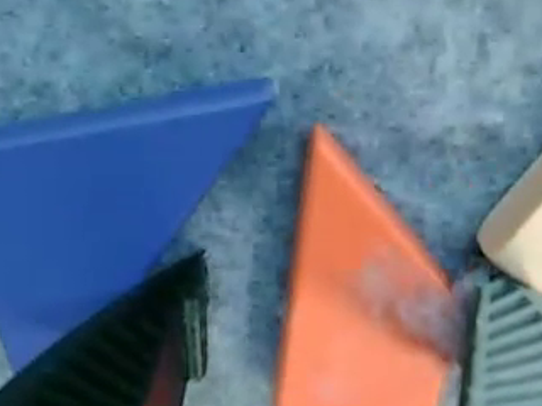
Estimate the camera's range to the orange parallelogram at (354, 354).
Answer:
119mm from the camera.
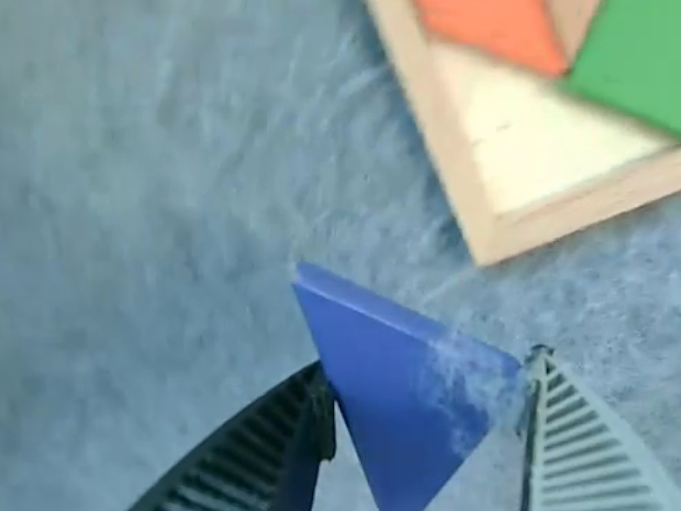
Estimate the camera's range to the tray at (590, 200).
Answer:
164mm from the camera.
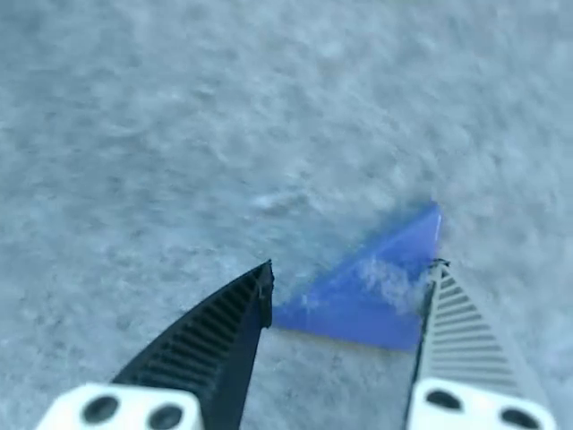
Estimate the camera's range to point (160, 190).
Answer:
139mm from the camera.
